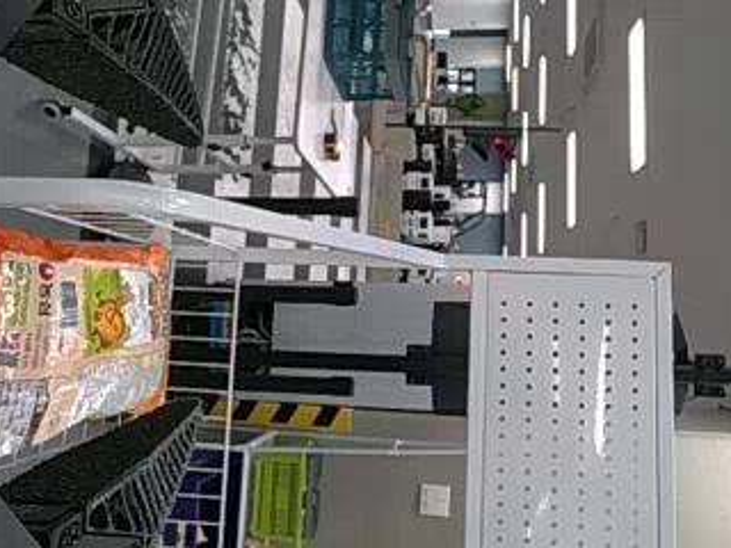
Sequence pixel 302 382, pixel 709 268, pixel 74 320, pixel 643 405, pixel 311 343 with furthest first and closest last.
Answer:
pixel 709 268, pixel 311 343, pixel 302 382, pixel 643 405, pixel 74 320

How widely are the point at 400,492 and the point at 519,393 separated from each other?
178.9 cm

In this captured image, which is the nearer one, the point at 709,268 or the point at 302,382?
the point at 302,382

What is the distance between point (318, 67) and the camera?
1.586 metres

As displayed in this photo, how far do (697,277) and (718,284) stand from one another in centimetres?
22.4

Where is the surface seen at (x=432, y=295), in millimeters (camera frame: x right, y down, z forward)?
(300, 95, 2165)

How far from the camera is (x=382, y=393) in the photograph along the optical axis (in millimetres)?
2132

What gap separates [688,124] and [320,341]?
283.7cm

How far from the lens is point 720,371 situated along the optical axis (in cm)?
121.7

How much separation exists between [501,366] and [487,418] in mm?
52

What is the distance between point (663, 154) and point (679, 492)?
2.550 meters

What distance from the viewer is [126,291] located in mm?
424

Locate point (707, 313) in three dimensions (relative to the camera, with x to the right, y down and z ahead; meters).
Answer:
(2.018, 0.236, 2.767)

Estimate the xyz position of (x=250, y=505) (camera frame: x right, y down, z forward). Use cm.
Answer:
(-41.4, 84.1, 182.0)

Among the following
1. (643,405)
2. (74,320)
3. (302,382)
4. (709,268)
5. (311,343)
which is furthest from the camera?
(709,268)

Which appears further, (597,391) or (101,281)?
(597,391)

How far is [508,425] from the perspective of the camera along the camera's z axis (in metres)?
0.467

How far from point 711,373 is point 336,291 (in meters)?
1.135

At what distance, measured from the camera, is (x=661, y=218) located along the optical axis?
3.453 meters

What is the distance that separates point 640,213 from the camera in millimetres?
3820

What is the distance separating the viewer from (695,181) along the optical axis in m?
3.009

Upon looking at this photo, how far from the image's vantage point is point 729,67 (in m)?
2.710

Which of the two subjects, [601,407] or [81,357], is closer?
[81,357]
